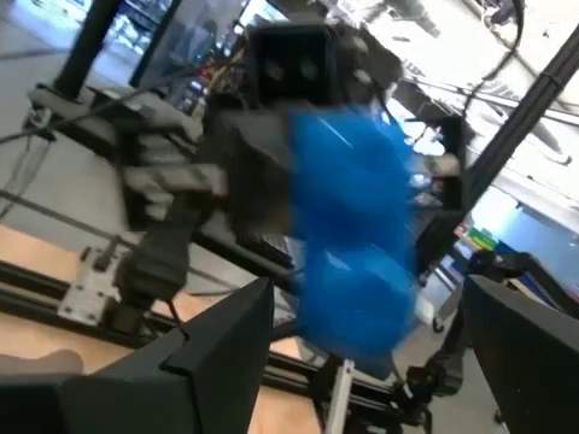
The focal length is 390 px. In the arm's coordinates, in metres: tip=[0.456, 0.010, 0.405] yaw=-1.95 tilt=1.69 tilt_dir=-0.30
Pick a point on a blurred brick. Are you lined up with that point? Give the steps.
Blurred brick: at (351, 241)
Spot straight below the gripper: (366, 289)
Gap right in the picture ≈ -0.012 m
Gap up in the picture ≈ -0.003 m
Picture right, in the arm's axes = (cos(yaw), sin(yaw)) = (cos(-1.95), sin(-1.95)) = (-0.370, -0.929)
Picture up, in the arm's axes = (-sin(yaw), cos(yaw)) = (0.929, -0.370)
Move = gap right · picture right + gap up · picture up = -0.012 · (-0.370, -0.929) + (-0.003) · (0.929, -0.370) = (0.002, 0.012) m
Goal = tip + move = (0.456, 0.010) + (0.002, 0.012) = (0.458, 0.022) m
Distance to move = √(0.002² + 0.012²) = 0.012 m
Lined up (within 0.02 m)? 0.012 < 0.02, so yes
